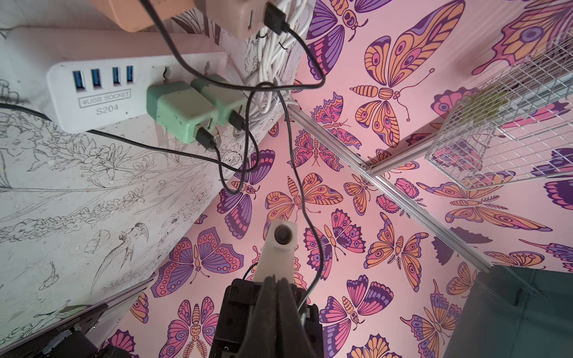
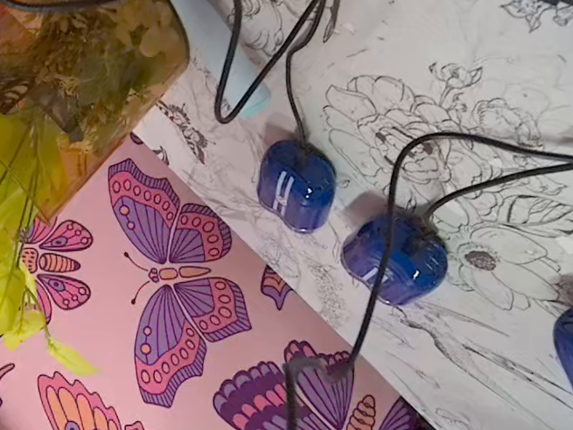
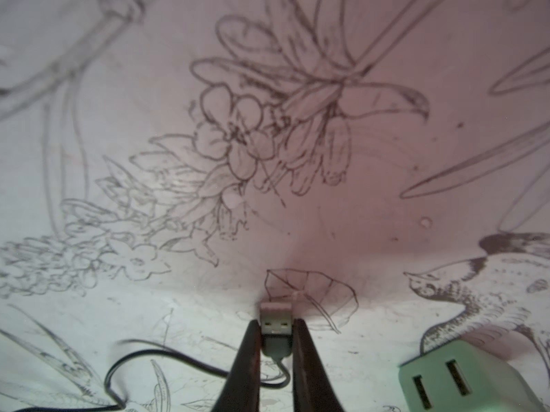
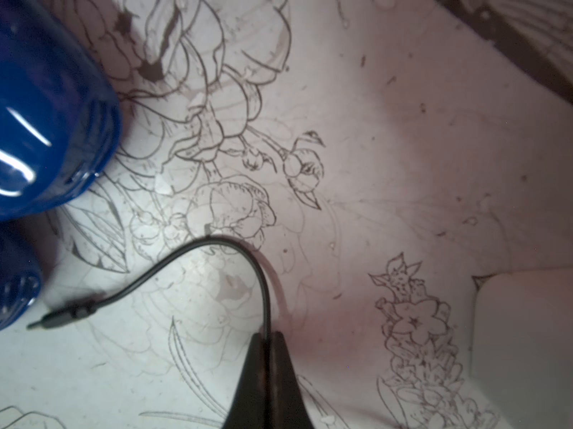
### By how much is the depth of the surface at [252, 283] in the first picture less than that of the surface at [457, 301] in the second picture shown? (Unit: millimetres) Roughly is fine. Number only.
271

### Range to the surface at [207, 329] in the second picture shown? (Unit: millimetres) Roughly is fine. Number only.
783

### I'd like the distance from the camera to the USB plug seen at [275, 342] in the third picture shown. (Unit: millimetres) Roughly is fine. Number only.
98

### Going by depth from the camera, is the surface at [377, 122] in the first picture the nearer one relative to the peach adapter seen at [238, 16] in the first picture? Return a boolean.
False

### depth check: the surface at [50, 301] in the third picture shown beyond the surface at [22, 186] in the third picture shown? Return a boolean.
True

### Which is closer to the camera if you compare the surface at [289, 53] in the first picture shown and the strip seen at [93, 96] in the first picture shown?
strip seen at [93, 96] in the first picture shown

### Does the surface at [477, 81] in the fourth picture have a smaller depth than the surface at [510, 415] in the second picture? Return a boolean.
True

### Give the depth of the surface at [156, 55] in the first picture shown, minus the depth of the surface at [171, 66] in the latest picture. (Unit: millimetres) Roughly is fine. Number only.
78

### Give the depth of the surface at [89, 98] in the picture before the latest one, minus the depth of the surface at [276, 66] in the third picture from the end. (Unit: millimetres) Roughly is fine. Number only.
-345

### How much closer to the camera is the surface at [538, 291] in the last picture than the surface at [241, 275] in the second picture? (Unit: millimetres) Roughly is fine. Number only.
724

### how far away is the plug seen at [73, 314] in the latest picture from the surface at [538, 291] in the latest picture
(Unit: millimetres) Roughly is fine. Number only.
166

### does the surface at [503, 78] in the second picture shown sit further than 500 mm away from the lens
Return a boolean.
False

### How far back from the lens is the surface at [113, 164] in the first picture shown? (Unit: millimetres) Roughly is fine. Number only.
227

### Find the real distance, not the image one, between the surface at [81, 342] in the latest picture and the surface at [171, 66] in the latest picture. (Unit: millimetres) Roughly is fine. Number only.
109

